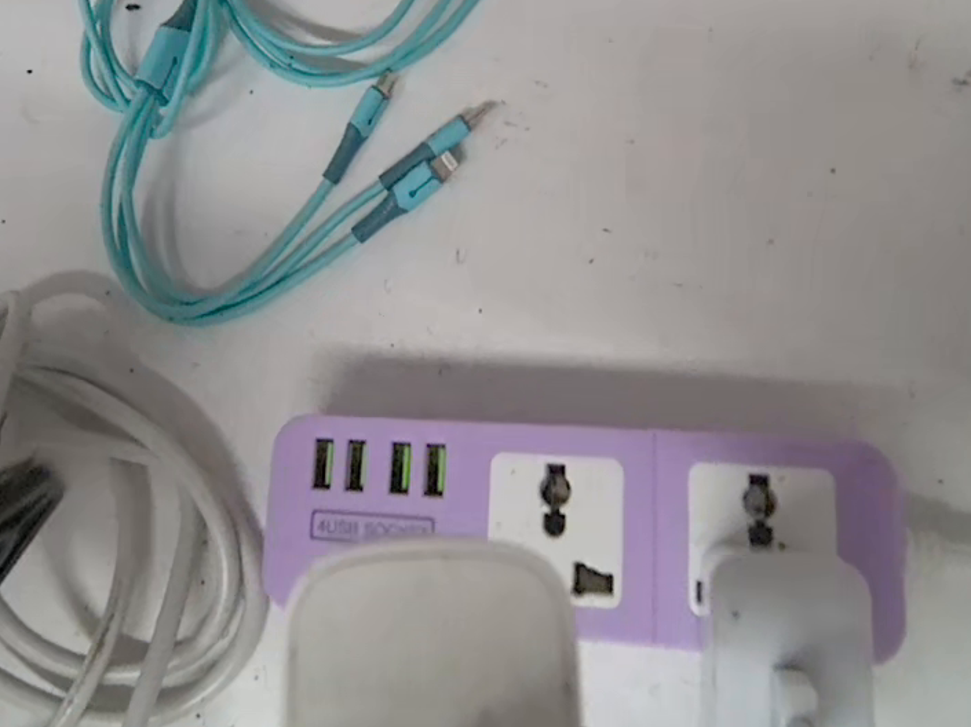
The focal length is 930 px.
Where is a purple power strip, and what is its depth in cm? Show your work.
Pixel: (635, 494)
Edges: (267, 513), (904, 552)
Apparent size = √((904 − 267)² + (552 − 513)²) = 638 px
True size ≈ 15.8 cm
Depth = focal length × true size ÷ apparent size = 930 × 15.8 ÷ 638 = 23.0 cm
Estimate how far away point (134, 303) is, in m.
0.311
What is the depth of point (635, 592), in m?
0.227
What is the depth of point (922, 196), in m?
0.260
